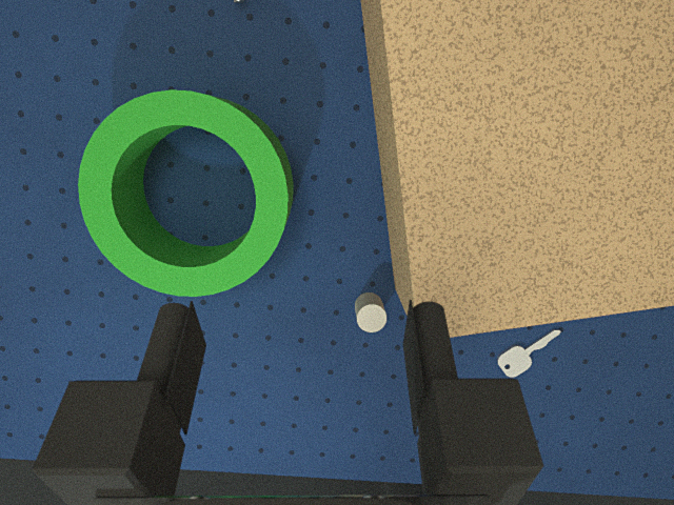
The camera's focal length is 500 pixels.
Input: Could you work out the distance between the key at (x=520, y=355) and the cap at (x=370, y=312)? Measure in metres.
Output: 0.115 metres
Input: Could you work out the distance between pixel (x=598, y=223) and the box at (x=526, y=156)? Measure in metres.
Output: 0.049 metres
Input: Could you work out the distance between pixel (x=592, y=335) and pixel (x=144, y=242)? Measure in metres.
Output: 0.298 metres
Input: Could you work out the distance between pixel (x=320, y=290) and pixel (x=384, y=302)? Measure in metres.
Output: 0.044 metres
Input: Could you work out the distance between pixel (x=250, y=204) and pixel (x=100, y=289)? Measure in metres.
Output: 0.114 metres
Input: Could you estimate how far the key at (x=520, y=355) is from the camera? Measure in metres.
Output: 0.342 metres
